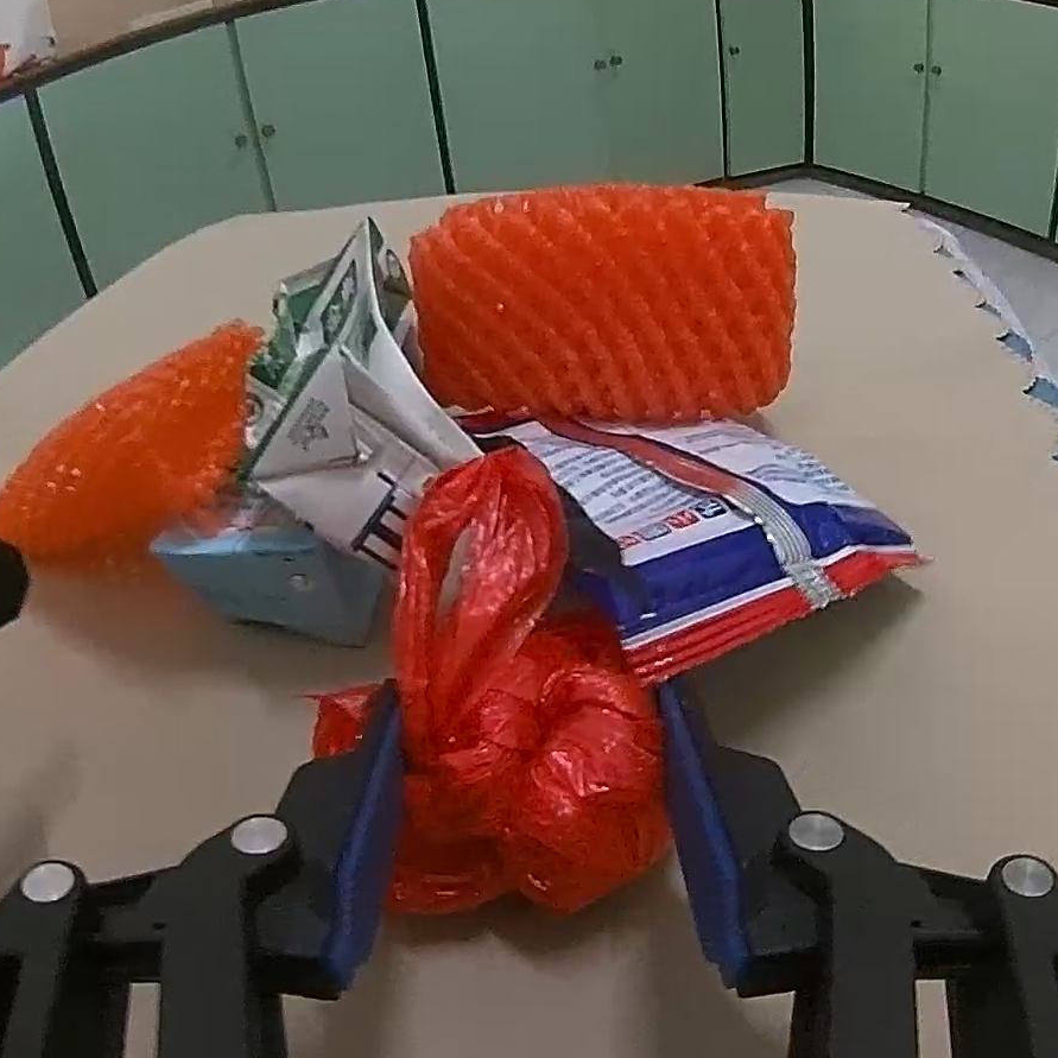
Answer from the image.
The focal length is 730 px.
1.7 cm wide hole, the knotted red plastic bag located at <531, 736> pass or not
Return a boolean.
False

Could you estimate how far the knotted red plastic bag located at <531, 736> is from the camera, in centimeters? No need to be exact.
Approx. 11 cm

